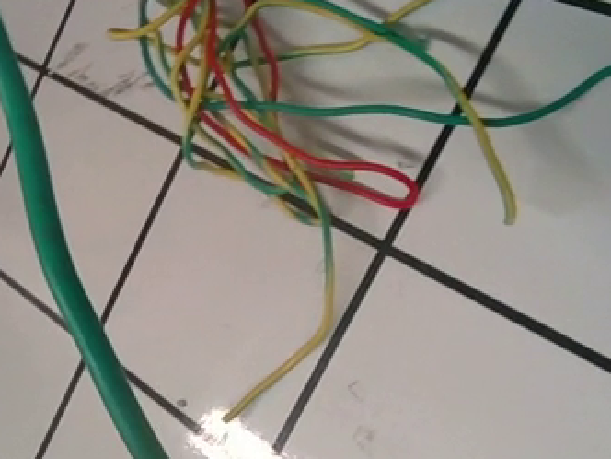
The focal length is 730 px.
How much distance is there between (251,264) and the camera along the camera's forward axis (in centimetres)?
29.0

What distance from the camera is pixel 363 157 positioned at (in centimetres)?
27.7

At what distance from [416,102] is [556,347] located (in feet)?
0.32

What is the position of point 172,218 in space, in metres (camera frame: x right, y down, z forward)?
(-0.058, -0.005, 0.309)

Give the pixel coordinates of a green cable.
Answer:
(26, 183)

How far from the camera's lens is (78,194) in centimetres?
33.3

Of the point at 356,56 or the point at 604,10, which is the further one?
the point at 356,56

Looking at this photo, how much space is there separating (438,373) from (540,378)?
0.03 metres

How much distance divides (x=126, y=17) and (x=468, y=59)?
16.0 cm

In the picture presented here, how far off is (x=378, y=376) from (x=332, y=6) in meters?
0.14

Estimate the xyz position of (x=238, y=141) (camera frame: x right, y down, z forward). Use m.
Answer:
(-0.026, -0.034, 0.282)

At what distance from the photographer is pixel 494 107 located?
26.1 centimetres

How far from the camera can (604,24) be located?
0.25m

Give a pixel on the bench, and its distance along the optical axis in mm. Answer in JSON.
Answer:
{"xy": [532, 423], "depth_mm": 241}

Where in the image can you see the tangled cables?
(275, 91)

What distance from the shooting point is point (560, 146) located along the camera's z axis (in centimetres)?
25.0

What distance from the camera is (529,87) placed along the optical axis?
25.7 centimetres

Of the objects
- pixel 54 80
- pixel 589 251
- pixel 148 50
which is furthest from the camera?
pixel 54 80

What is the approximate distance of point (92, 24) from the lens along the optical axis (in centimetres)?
34.2

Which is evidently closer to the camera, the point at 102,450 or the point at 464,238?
the point at 464,238
